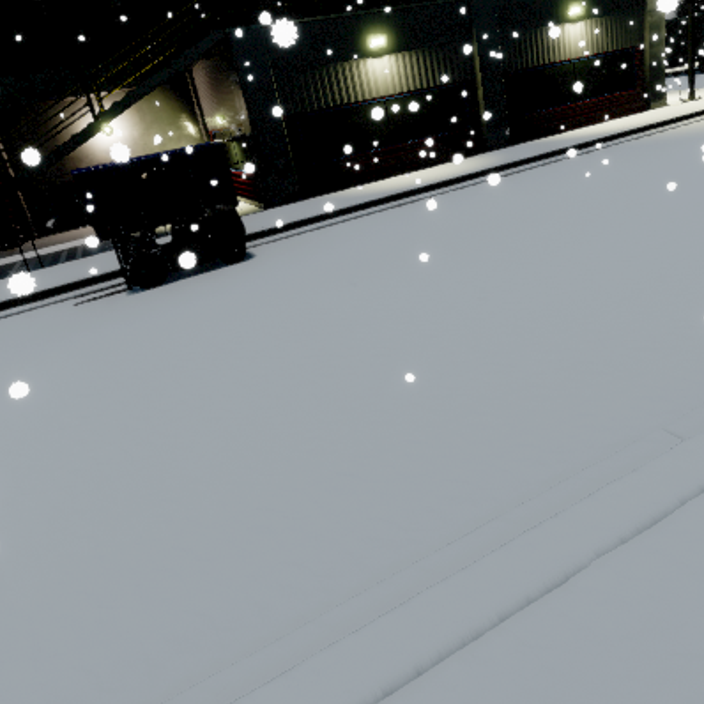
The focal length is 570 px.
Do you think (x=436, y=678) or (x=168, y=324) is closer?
(x=436, y=678)

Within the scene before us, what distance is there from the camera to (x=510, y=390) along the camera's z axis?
521 centimetres

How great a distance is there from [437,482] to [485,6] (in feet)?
59.6

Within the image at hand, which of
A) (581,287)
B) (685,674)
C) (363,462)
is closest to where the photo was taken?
(685,674)

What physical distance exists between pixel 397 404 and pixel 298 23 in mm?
14226

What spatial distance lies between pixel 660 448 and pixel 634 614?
159cm

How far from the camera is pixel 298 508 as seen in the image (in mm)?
4387

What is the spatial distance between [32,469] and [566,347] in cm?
541

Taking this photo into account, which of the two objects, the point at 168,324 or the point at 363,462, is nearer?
the point at 363,462

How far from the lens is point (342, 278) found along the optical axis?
31.2 feet

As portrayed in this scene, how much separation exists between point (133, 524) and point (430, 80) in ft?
55.6

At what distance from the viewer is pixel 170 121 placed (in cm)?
2213

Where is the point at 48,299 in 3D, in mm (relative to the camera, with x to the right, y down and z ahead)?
(-6319, -1152, 12092)

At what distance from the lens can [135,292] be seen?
1147 centimetres

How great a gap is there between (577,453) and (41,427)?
18.6ft

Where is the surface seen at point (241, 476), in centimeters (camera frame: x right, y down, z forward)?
(-91, 101, 492)

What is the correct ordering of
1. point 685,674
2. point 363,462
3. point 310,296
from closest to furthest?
point 685,674
point 363,462
point 310,296

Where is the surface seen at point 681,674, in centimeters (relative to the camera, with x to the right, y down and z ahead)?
(138, 133, 246)

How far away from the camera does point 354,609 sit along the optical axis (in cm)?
337

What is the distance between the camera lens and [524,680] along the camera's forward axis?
2.60 m

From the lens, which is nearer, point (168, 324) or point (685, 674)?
point (685, 674)

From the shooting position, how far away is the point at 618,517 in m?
3.23

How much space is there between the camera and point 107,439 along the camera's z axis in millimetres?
6035
